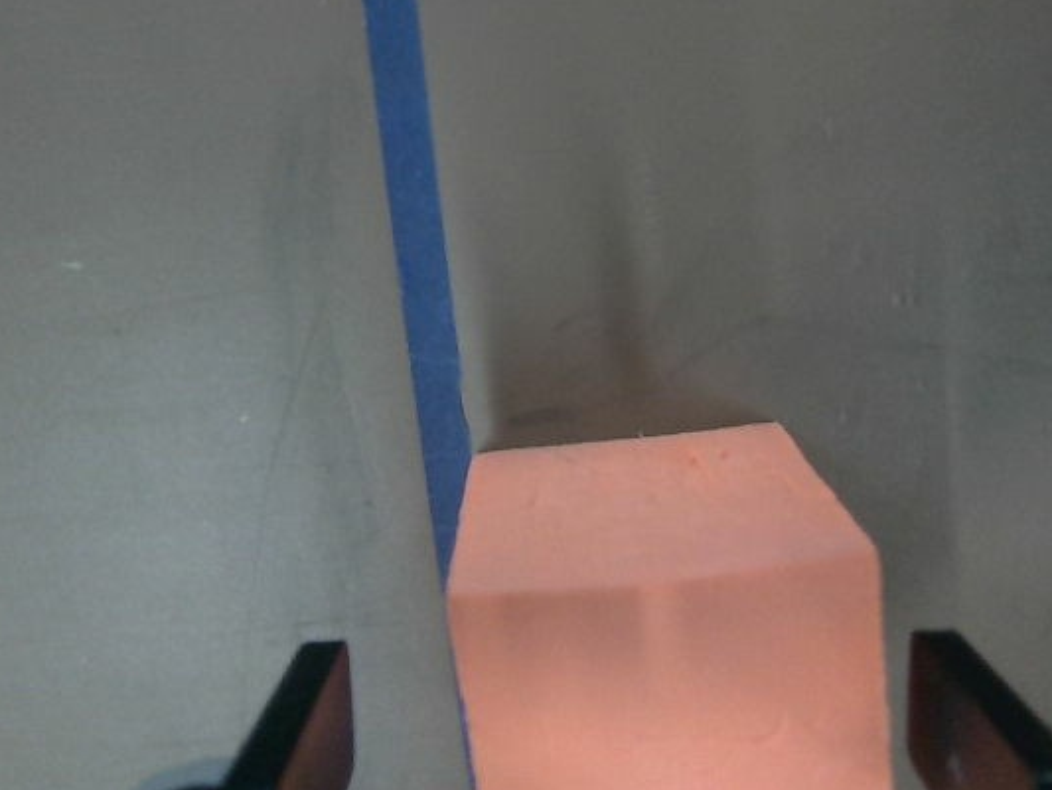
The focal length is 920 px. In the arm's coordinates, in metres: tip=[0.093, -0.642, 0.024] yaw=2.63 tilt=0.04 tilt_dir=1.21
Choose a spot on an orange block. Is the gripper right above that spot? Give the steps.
Orange block: at (666, 631)
Going straight down, the gripper lands at: (623, 656)
Error right in the image: about 0.004 m
Error up in the image: about 0.022 m
Image right, in the arm's axes = (cos(yaw), sin(yaw)) = (cos(2.63), sin(2.63)) = (-0.872, 0.490)
Image up, in the arm's axes = (-sin(yaw), cos(yaw)) = (-0.490, -0.872)
Move = error right * image right + error up * image up = 0.004 * (-0.872, 0.490) + 0.022 * (-0.490, -0.872) = (-0.014, -0.017) m
Goal = tip + move = (0.093, -0.642) + (-0.014, -0.017) = (0.079, -0.659) m
Length of the move = sqrt((-0.014)^2 + (-0.017)^2) = 0.022 m
Lined up (within 0.02 m)? 0.022 >= 0.02, so no
